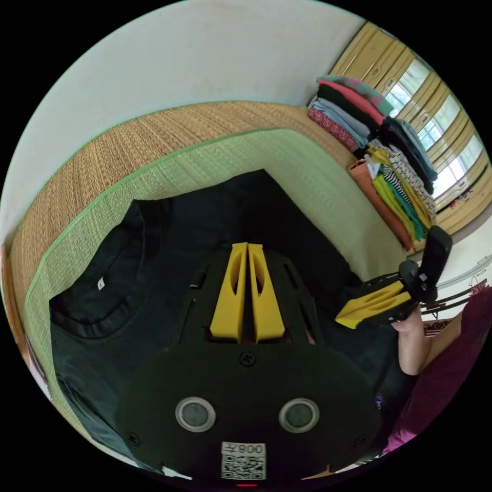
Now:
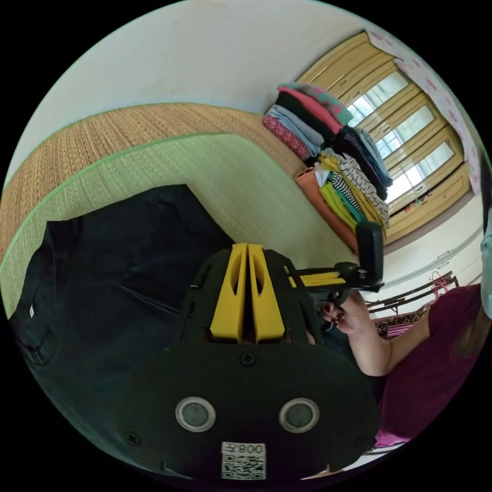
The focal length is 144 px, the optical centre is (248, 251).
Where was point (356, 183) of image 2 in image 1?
[405, 176]
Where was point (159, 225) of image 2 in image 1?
[247, 208]
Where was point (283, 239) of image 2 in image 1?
[345, 227]
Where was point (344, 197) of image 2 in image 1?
[395, 189]
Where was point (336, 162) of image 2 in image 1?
[385, 155]
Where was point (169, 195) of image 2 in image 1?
[251, 183]
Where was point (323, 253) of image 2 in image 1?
[377, 244]
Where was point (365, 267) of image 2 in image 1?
moved
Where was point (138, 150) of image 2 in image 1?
[209, 144]
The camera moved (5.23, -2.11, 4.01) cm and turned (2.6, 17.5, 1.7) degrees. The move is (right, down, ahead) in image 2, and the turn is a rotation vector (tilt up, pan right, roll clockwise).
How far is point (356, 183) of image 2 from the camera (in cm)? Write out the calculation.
Match in image 1: (405, 176)
Lens distortion: too large to triangulate
Estimated depth ≈ 40.4 cm
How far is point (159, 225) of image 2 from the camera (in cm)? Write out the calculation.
Match in image 1: (247, 208)
Lens distortion: too large to triangulate
Estimated depth ≈ 17.7 cm
